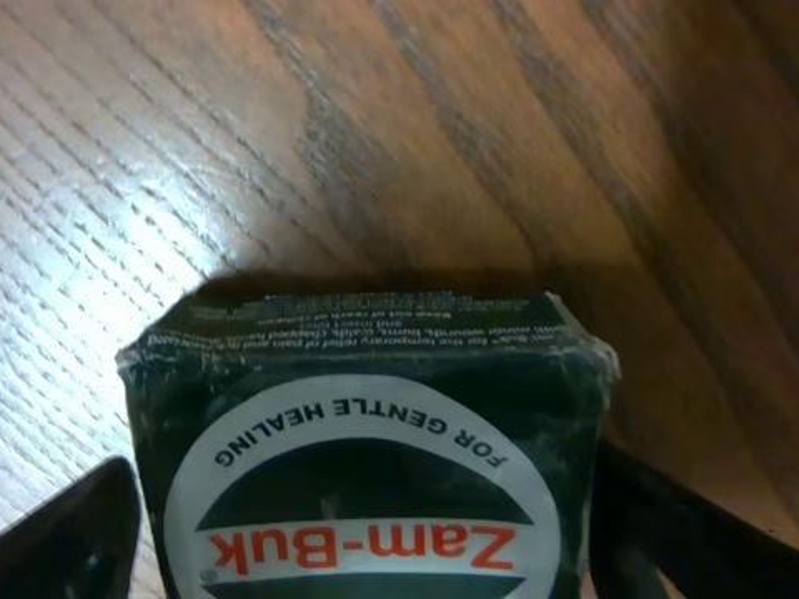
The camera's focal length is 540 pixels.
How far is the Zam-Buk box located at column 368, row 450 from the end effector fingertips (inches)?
1.1 in
